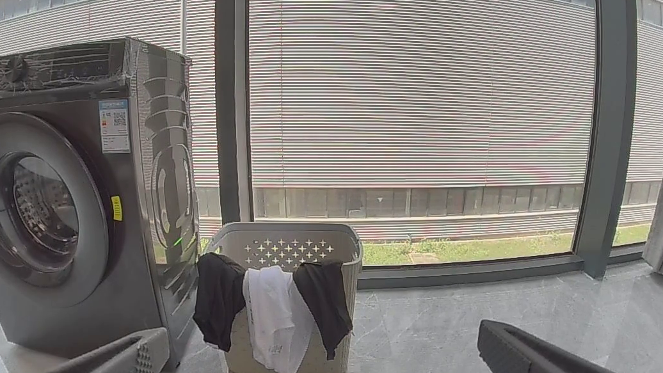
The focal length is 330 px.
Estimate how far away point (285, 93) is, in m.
1.127
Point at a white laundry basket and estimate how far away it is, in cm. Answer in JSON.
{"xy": [262, 242], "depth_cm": 95.3}
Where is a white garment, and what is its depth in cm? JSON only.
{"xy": [279, 317], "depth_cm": 65.9}
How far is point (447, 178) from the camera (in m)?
1.197
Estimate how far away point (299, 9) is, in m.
1.072
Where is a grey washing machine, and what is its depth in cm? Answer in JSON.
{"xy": [70, 140], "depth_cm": 61.5}
